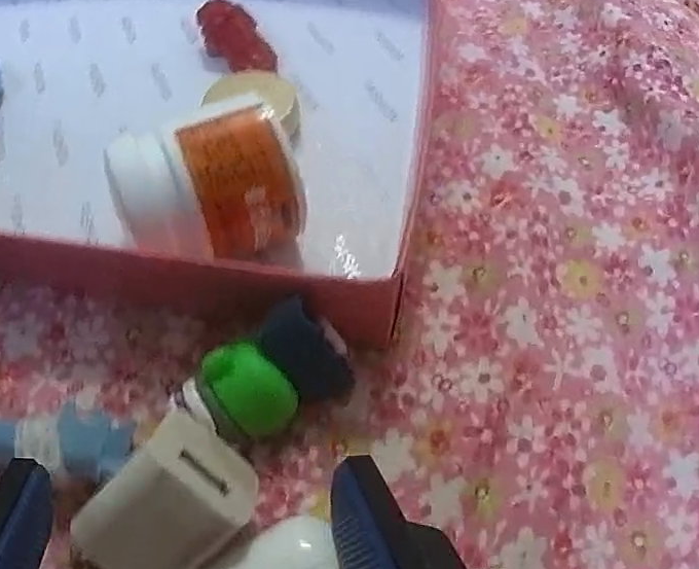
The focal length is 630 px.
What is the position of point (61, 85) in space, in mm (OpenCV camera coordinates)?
(-108, -79, 218)

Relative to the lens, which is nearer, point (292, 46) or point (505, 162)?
point (505, 162)

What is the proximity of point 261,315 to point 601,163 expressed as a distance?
0.129 m

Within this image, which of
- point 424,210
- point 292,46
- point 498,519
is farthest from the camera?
point 292,46

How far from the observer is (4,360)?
15.5cm

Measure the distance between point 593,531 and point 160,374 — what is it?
4.56 inches

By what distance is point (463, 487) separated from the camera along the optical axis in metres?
0.142

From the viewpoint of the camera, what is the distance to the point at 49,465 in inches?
4.81

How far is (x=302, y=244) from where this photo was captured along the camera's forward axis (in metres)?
0.177

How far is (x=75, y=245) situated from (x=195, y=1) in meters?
0.161

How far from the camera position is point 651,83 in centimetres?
19.8

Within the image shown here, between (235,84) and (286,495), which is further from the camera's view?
(235,84)

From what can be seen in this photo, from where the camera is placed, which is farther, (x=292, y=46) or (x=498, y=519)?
(x=292, y=46)

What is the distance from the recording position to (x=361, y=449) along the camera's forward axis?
0.148 m

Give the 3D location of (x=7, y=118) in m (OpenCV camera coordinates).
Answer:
(-0.126, -0.065, 0.208)

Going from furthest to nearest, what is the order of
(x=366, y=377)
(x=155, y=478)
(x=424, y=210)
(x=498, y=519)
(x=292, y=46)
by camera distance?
(x=292, y=46), (x=424, y=210), (x=366, y=377), (x=498, y=519), (x=155, y=478)

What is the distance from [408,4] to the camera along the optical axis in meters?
0.247

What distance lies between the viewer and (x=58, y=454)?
123 mm

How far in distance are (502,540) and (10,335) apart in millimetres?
141

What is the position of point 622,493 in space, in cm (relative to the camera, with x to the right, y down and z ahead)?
(7.0, 4.9, 14.0)

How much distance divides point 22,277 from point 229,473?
0.295ft

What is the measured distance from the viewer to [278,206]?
151mm
